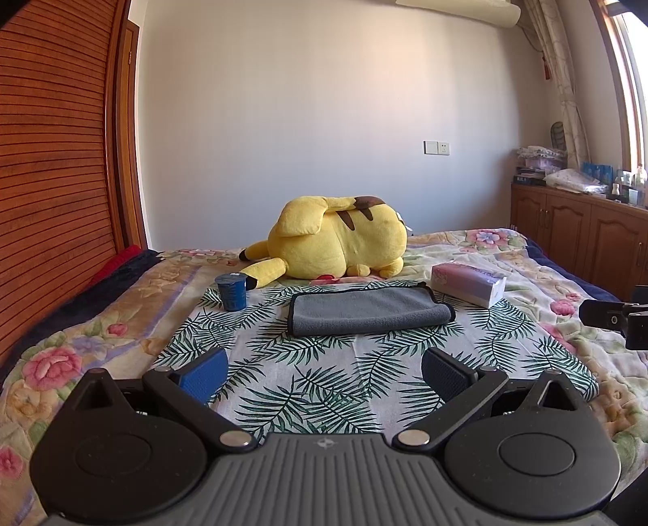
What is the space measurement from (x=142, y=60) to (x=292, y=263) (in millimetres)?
1937

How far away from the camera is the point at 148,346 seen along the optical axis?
1.601 feet

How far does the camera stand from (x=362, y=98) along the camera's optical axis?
1548mm

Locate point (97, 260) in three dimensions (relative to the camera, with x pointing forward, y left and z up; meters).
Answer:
(0.705, 0.682, 0.060)

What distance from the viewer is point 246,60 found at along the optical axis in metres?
1.418

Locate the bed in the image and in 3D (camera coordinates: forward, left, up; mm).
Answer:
[527, 259], at (892, -703, 74)

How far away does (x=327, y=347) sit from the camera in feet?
1.530

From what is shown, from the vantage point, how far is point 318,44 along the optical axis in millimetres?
1403

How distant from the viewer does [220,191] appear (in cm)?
171.8

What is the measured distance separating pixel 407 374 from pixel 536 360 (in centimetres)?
21.8

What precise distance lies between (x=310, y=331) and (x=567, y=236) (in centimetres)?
156.9

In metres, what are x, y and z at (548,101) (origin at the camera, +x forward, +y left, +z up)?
(1.462, -1.633, 1.321)

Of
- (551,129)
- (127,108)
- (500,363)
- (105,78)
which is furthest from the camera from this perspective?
(551,129)

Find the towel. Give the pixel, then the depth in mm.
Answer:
(369,310), 563 mm

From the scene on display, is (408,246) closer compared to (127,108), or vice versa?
(408,246)

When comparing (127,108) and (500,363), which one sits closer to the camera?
(500,363)

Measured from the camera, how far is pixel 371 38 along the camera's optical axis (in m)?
1.393

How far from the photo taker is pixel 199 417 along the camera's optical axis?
66 mm

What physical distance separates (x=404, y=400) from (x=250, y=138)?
1.703 metres
